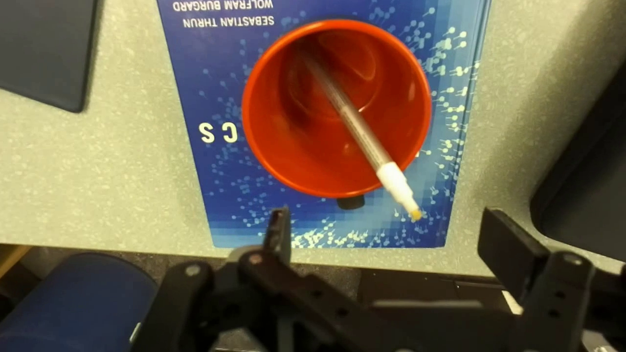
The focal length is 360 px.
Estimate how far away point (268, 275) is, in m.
0.106
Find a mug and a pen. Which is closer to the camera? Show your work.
Mug: pixel (303, 161), depth ~ 20.9 cm
Pen: pixel (359, 129), depth ~ 18.7 cm
Comparison: 18.7 < 20.9
Answer: pen
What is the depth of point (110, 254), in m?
1.515
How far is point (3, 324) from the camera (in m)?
1.249
